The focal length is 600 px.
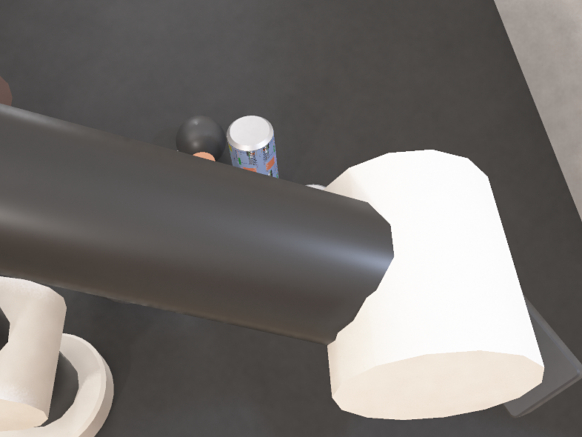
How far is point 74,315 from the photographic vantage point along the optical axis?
709 mm

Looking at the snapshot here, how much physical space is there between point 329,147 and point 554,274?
0.328 m

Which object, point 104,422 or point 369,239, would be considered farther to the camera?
point 104,422

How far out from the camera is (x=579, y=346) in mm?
659

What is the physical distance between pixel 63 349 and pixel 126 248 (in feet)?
1.478

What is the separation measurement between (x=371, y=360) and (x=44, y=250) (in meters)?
0.145

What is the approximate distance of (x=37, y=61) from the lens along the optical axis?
3.154 ft

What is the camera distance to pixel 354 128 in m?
0.850

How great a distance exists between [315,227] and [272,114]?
621 mm

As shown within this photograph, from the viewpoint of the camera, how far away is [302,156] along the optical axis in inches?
32.52

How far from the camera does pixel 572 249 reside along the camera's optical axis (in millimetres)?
726

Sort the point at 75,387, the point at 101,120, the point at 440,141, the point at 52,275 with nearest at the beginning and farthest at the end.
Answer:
1. the point at 52,275
2. the point at 75,387
3. the point at 440,141
4. the point at 101,120

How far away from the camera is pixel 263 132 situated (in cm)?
67.5

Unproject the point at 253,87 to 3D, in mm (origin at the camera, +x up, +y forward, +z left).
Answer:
(196, 905, 56)

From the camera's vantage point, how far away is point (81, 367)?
636mm

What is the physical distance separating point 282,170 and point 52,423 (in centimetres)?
41.1

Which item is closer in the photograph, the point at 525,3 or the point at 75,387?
the point at 75,387

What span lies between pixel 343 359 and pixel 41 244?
140mm

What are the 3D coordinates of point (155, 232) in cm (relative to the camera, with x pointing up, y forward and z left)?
(-0.6, 25.4, 5.7)

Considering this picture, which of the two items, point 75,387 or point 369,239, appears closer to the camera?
point 369,239

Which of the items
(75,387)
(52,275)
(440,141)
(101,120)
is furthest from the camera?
(101,120)

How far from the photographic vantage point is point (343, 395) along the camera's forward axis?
0.943ft

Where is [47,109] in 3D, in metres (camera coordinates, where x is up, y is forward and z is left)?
(0.162, 0.900, 0.363)
